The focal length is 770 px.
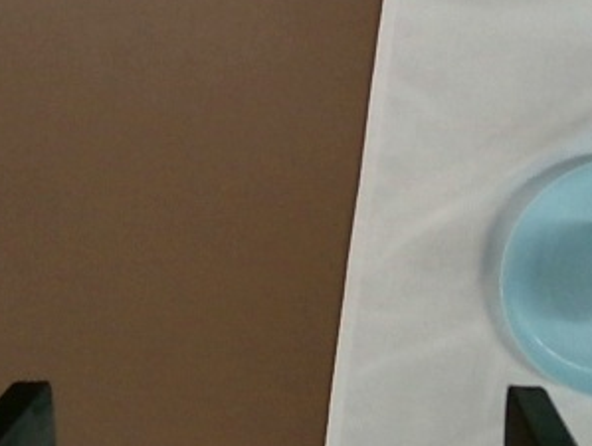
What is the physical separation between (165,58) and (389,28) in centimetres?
17.1

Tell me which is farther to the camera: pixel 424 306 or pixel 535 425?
pixel 424 306

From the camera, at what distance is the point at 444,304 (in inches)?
23.50

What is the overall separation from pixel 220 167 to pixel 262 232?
60 mm

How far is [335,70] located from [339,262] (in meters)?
0.148

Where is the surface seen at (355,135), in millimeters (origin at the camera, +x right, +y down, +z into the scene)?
(45, -67, 575)

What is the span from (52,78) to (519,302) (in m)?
0.397

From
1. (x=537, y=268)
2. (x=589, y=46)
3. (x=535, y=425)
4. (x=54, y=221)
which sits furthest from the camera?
(x=54, y=221)

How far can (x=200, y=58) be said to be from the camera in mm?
575

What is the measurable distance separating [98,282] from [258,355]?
0.459ft

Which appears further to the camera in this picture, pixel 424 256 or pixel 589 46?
pixel 424 256

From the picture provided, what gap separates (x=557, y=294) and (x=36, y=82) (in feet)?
1.413

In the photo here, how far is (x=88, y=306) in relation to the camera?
630 millimetres

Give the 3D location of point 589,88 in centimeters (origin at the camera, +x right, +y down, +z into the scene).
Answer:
(21.6, -9.9, 54.7)

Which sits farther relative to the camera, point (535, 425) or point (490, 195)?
point (490, 195)

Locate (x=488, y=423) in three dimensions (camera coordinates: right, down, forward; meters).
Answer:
(0.151, 0.155, 0.615)

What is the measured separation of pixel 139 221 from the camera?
0.609m

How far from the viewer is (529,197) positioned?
0.570 meters

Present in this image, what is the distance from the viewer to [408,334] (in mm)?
606

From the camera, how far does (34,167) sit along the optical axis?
609mm

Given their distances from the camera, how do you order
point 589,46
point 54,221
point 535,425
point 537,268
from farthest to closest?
point 54,221 > point 537,268 > point 589,46 > point 535,425

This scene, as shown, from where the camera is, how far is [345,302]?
60.5 cm

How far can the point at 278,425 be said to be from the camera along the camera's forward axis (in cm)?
63.5
